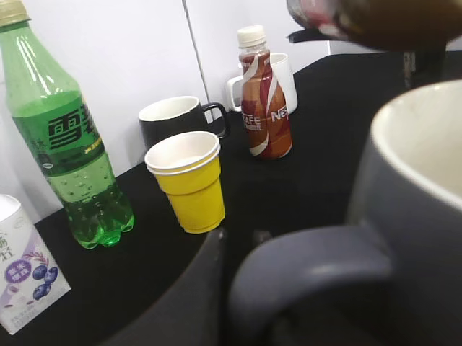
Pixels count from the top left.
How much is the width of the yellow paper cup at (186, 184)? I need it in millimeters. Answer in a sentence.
The true width of the yellow paper cup at (186, 184) is 57 mm.

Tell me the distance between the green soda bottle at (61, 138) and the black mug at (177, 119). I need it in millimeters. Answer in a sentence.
The Euclidean distance from the green soda bottle at (61, 138) to the black mug at (177, 119) measures 150 mm.

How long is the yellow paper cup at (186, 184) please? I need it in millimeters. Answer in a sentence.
The physical length of the yellow paper cup at (186, 184) comes to roughly 99 mm.

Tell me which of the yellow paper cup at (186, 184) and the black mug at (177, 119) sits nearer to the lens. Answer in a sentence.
Between the yellow paper cup at (186, 184) and the black mug at (177, 119), the one closer to the camera is the yellow paper cup.

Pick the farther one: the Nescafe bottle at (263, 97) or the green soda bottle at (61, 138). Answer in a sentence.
Of the Nescafe bottle at (263, 97) and the green soda bottle at (61, 138), the camera is farther from the Nescafe bottle.

